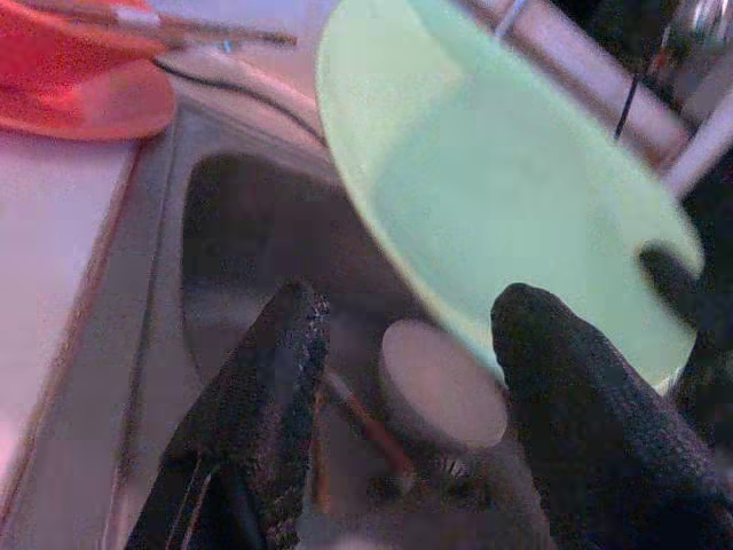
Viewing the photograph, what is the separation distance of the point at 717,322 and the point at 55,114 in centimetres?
35.3

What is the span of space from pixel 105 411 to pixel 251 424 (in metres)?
0.104

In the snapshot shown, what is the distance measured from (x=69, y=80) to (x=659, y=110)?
2.153 ft

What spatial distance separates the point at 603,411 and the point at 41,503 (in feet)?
0.430

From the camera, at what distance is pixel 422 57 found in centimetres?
24.6

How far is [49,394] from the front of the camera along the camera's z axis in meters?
0.140

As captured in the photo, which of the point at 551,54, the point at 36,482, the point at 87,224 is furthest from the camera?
the point at 551,54

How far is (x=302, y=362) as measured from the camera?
0.256 feet

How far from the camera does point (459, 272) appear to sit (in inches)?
7.78

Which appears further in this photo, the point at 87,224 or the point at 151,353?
the point at 87,224

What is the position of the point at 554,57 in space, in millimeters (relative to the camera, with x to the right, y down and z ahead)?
(208, -252, 519)

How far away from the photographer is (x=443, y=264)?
0.194m

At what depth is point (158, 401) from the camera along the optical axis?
6.11 inches

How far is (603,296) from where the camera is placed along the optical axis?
0.240 meters

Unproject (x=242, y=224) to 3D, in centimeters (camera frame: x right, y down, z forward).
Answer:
(-11.4, -5.0, 41.1)

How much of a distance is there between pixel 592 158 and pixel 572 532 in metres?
0.268

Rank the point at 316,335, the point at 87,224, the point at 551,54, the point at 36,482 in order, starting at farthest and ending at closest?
the point at 551,54 > the point at 87,224 > the point at 36,482 > the point at 316,335

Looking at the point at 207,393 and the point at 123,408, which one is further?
the point at 123,408

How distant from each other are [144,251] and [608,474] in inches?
8.30

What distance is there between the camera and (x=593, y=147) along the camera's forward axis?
288mm

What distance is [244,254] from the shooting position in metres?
0.434

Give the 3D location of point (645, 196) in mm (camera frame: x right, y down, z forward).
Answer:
(168, -52, 282)
